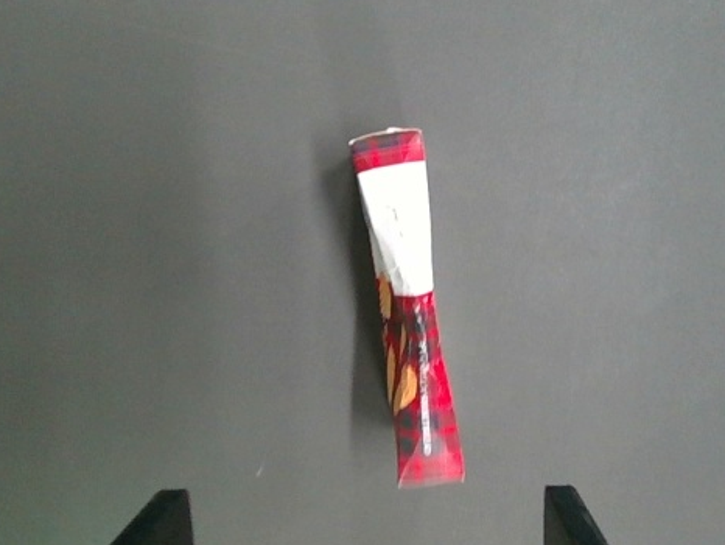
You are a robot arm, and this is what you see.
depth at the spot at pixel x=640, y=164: 43.3 cm
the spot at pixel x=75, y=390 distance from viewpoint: 48.4 cm
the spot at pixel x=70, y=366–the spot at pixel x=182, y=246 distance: 13.1 cm
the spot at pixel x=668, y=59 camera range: 42.3 cm
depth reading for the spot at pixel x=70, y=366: 48.2 cm
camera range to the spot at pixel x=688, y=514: 46.3 cm
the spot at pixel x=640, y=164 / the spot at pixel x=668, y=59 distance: 7.5 cm
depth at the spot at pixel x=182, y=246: 46.4 cm
